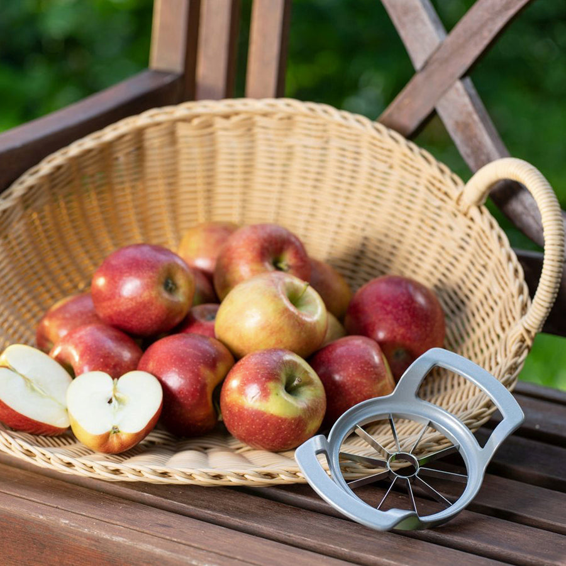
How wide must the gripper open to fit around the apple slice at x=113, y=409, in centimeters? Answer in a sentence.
The estimated width of the apple slice at x=113, y=409 is 7 centimeters.
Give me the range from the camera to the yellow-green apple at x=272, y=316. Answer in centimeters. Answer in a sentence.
From the lens, the yellow-green apple at x=272, y=316 is about 86 centimeters away.
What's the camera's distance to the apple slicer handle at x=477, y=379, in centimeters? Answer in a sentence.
In camera coordinates, the apple slicer handle at x=477, y=379 has a depth of 78 centimeters.
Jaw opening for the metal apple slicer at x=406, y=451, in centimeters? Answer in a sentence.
Width-wise, the metal apple slicer at x=406, y=451 comes in at 9 centimeters.
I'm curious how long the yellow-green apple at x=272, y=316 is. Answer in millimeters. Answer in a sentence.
Lengthwise, the yellow-green apple at x=272, y=316 comes in at around 81 millimeters.
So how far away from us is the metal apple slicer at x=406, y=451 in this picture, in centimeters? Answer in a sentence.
The distance from the camera to the metal apple slicer at x=406, y=451 is 79 centimeters.
